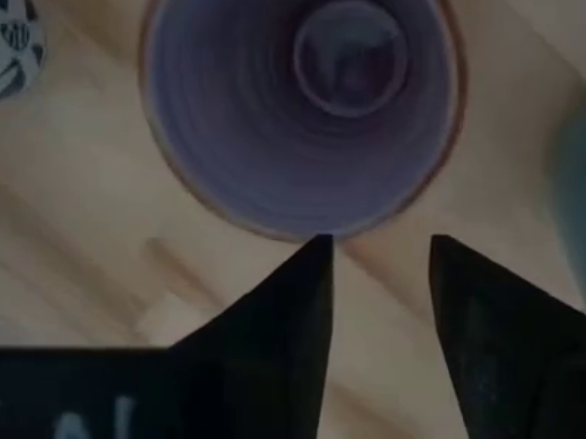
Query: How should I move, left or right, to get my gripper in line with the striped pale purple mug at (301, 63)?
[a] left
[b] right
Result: a
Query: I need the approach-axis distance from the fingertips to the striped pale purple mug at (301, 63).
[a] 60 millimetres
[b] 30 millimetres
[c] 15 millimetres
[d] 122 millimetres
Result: d
